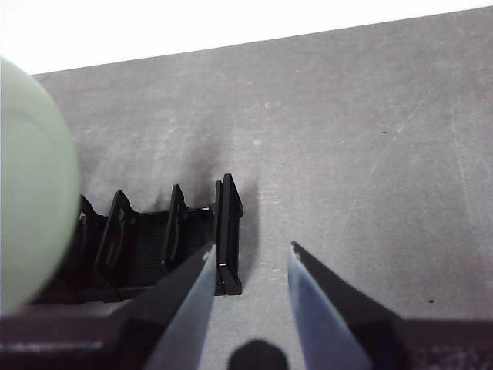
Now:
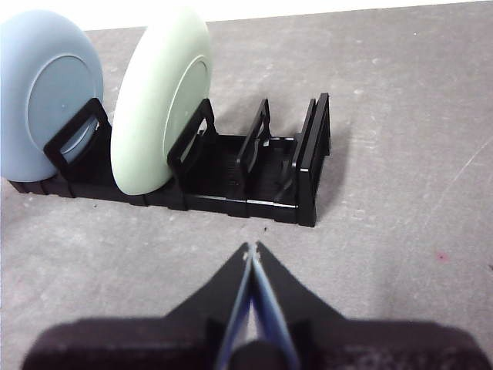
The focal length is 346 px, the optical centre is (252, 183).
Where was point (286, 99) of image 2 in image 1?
[195, 157]
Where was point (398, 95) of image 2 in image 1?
[291, 142]
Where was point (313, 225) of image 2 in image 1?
[240, 293]
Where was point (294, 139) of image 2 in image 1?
[210, 209]
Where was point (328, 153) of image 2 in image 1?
[242, 214]
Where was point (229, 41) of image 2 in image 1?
[125, 90]
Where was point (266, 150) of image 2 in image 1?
[186, 222]
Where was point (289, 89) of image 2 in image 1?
[195, 144]
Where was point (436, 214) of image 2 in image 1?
[334, 262]
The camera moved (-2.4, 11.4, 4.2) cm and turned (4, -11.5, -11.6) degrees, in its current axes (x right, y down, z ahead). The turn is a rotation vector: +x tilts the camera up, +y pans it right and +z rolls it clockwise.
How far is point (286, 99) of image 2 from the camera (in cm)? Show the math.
In image 1: (195, 157)
Lens distortion: small
Without the rotation = (195, 157) rotated by (-4, 11.5, 11.6) degrees = (268, 177)
Disparity in y = 177 - 99 = 78 px
Pixels from centre = 177 - 183 = -6 px
Depth = (focal length × move down - pixels from centre × move ahead) / disparity = (346 × 11.4 - (-6) × 4.2) / 78 = (3944.4 - (-25.2)) / 78 = 3969.6 / 78 = 50.9 cm
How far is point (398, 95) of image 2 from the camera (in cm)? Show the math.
In image 1: (291, 142)
Lens distortion: small
Without the rotation = (291, 142) rotated by (-4, 11.5, 11.6) degrees = (369, 181)
Disparity in y = 181 - 95 = 86 px
Pixels from centre = 181 - 183 = -2 px
Depth = (focal length × move down - pixels from centre × move ahead) / disparity = (346 × 11.4 - (-2) × 4.2) / 86 = (3944.4 - (-8.4)) / 86 = 3952.8 / 86 = 46.0 cm
